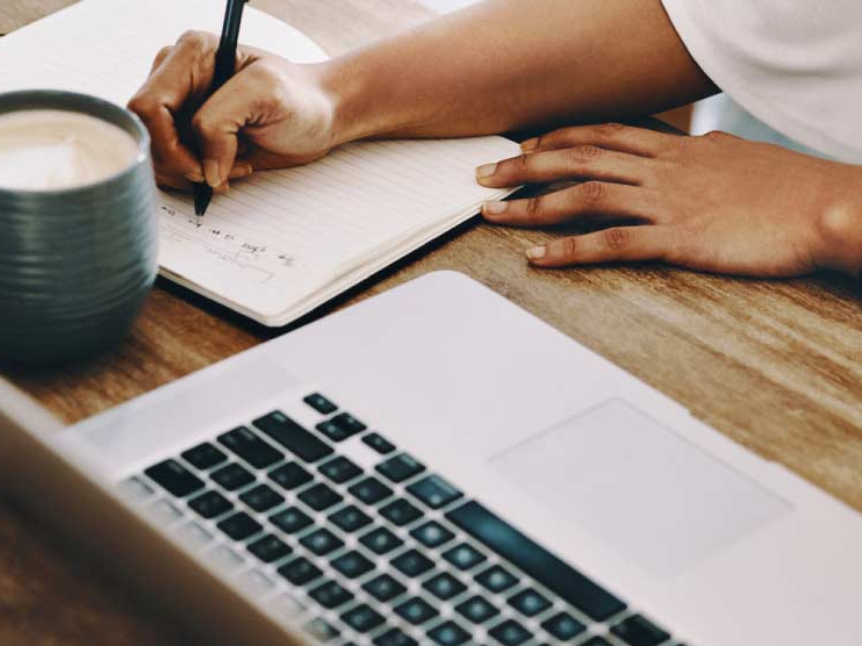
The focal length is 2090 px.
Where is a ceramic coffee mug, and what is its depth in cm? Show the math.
Position in the image: (35, 220)
Edge pixels: (2, 93), (72, 361)
Size in pixels = sqrt((72 - 2)**2 + (361 - 93)**2) = 277 px
Actual size ~ 10.4 cm
Distance = focal length * actual size / size in pixels = 2090 * 10.4 / 277 = 78.5 cm
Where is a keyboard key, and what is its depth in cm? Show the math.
Position in the image: (536, 561)
Edge pixels: (452, 510), (616, 614)
Size in pixels = sqrt((616 - 452)**2 + (614 - 510)**2) = 194 px
Actual size ~ 6.8 cm
Distance = focal length * actual size / size in pixels = 2090 * 6.8 / 194 = 73.3 cm
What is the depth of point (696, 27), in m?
1.063
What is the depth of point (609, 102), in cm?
106.2
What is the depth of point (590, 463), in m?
0.787
